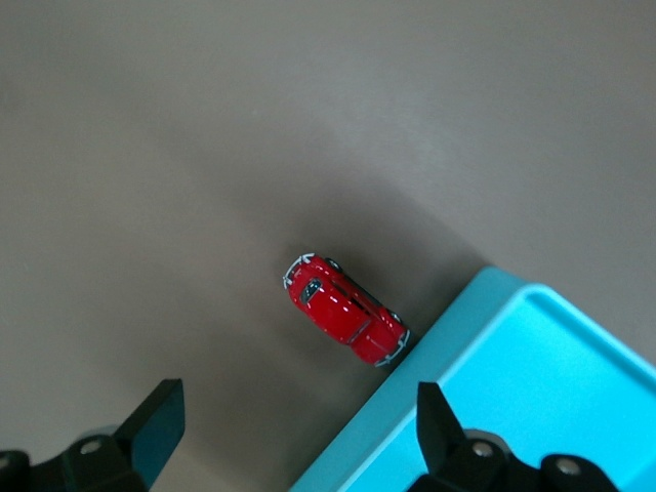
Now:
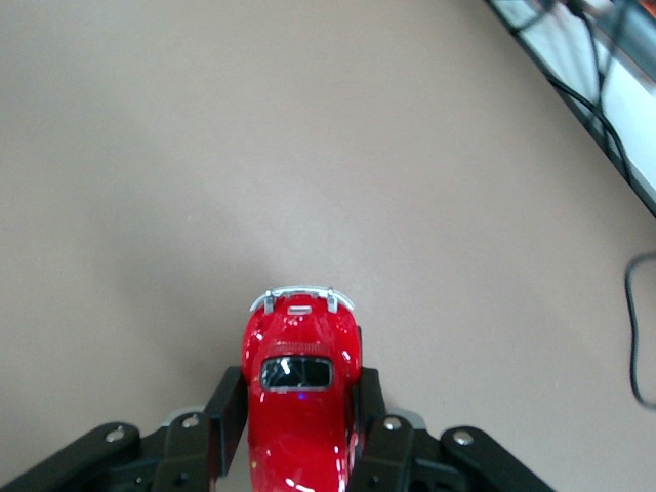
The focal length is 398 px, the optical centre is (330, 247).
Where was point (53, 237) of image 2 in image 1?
[151, 155]
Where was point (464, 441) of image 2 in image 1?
on the gripper
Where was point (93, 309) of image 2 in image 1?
[197, 209]
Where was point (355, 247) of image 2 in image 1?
[419, 106]
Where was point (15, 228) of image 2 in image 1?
[121, 153]
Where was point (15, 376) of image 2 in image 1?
[157, 271]
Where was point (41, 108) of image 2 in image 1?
[107, 39]
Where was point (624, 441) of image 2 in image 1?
out of view
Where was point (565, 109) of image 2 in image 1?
out of view
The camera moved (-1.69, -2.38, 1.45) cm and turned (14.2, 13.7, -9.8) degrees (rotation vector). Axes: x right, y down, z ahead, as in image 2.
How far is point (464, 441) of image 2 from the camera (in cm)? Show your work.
Match in image 1: it moves with the camera, so can't triangulate
Depth by eye ~ 10.5 cm
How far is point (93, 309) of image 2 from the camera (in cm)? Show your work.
Match in image 1: (197, 209)
Lens distortion: small
Corrected for the turn = (197, 209) rotated by (-14.2, -13.7, 9.8) degrees = (81, 276)
Parallax in y = 276 - 309 = -33 px
Pixels from centre = 276 - 247 = 29 px
Depth = (focal length * move down - pixels from centre * move ahead) / parallax = (398 * (-2.38) - 29 * 1.45) / (-33) = (-947.24 - 42.05) / (-33) = -989.29 / (-33) = 30.0 cm
